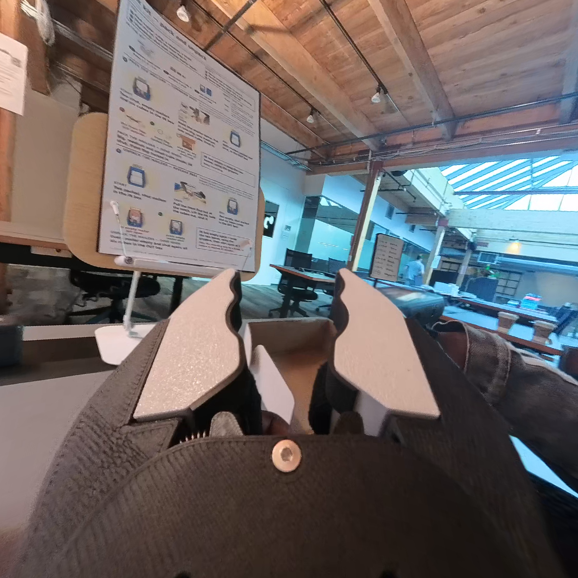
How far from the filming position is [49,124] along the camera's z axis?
4.79 m

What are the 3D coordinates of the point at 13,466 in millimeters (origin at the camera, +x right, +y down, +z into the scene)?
(-235, 151, 206)

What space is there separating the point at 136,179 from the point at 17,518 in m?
0.41

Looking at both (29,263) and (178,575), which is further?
(29,263)

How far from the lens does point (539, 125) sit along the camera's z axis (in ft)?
10.37

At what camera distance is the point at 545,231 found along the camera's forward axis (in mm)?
4976

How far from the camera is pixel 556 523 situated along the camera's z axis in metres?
0.25

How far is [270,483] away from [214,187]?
0.53 meters

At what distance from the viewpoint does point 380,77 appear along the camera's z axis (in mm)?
3237

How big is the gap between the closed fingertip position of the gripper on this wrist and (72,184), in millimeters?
393

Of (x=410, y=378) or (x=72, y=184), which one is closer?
(x=410, y=378)

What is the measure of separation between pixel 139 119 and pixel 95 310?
208.1cm

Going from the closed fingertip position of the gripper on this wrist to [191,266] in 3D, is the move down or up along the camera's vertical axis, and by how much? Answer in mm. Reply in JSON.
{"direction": "up", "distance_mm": 32}

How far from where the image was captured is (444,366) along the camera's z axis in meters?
0.07

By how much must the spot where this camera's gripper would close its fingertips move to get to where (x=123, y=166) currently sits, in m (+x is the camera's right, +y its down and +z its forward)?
(-0.262, -0.184, 0.241)

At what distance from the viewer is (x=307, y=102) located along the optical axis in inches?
162.50

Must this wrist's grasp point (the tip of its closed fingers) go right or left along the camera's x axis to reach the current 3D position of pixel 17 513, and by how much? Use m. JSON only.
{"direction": "left", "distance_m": 0.197}

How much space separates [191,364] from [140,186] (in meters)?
0.44

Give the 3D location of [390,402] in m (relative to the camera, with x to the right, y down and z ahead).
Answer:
(0.026, 0.030, 0.063)

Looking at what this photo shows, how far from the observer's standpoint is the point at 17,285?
2.53 m

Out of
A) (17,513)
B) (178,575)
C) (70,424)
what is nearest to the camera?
(178,575)

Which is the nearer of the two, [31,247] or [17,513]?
[17,513]

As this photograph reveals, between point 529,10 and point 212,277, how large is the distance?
3692mm

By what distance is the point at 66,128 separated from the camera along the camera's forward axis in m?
4.97

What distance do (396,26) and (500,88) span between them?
170.7 centimetres

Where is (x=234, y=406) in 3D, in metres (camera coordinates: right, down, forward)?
(-0.016, 0.035, 0.073)

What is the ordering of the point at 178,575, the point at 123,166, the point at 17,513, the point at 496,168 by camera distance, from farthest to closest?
the point at 496,168, the point at 123,166, the point at 17,513, the point at 178,575
